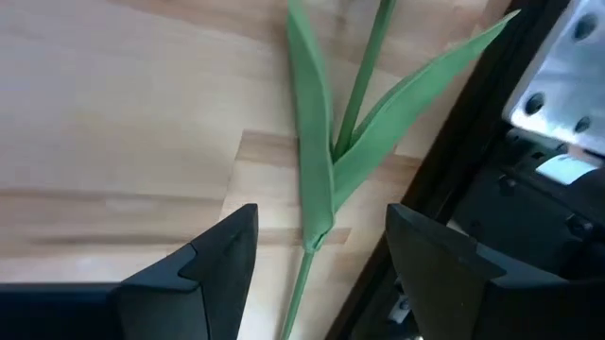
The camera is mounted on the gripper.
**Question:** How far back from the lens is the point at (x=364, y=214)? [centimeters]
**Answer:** The camera is 14.9 cm from the point at (x=364, y=214).

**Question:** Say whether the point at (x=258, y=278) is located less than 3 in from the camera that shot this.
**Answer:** No

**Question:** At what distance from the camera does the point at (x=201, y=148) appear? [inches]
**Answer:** 3.9 in, roughly.

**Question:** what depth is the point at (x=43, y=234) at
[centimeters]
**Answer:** Estimated at 9.5 cm.

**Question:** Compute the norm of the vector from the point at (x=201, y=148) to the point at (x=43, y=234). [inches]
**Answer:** It's about 2.2 in.

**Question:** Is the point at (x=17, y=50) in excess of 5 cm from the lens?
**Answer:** Yes

